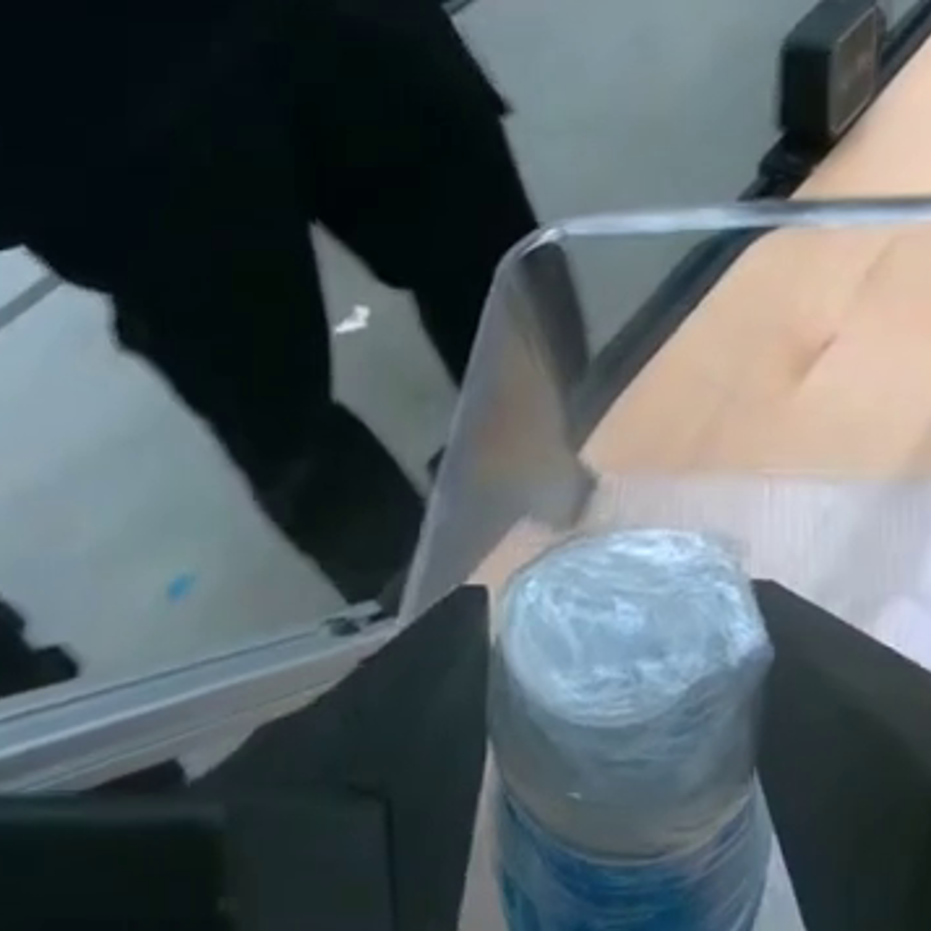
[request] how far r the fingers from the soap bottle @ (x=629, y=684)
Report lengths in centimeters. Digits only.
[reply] 2.5
